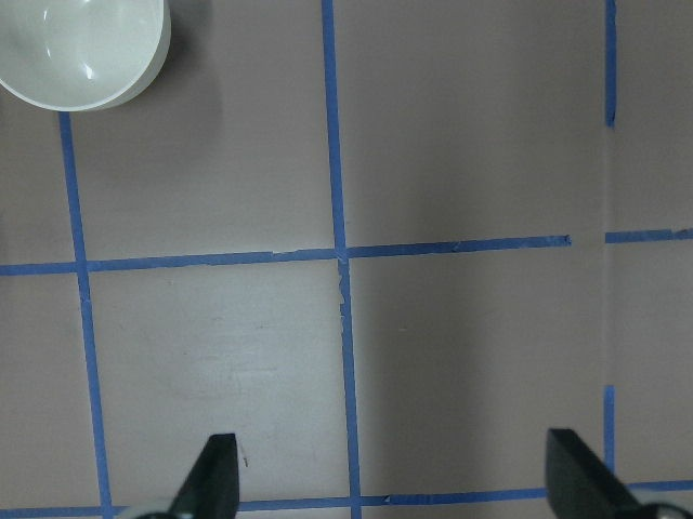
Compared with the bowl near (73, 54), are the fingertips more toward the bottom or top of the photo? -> Bottom
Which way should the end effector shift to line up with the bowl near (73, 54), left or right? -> Left
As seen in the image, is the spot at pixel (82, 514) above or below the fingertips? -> Below
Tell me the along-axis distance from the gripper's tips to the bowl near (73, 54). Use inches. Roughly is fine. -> 12 in
